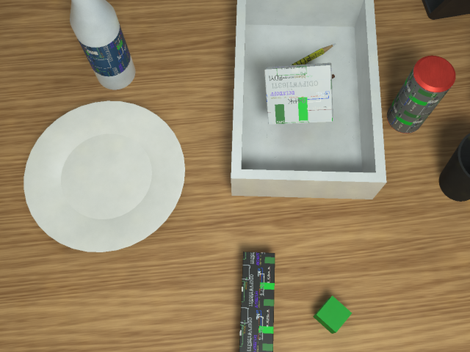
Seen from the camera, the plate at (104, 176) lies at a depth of 75 cm.
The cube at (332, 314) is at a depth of 66 cm.
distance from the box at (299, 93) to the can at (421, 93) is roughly 15 cm
